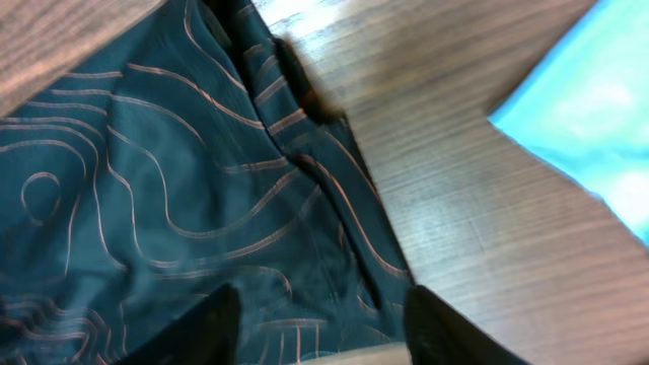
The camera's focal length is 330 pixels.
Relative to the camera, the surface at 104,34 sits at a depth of 5.2 in.
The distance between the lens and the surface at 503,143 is 5.4 in.
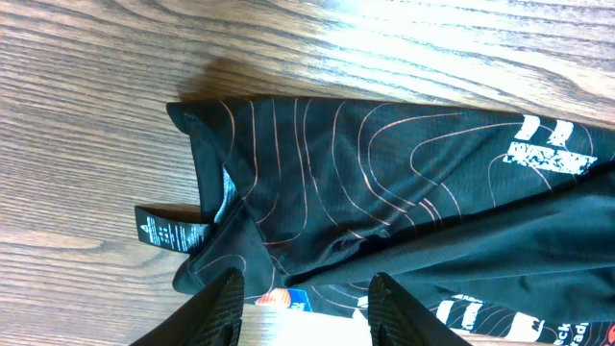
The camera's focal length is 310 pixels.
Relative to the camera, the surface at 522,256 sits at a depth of 7.6 in.
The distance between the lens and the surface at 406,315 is 2.6 in.
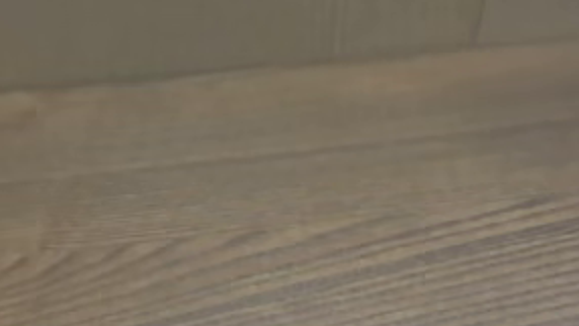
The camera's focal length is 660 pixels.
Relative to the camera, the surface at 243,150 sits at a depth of 19.4 in.
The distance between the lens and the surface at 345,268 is 15.1 in.
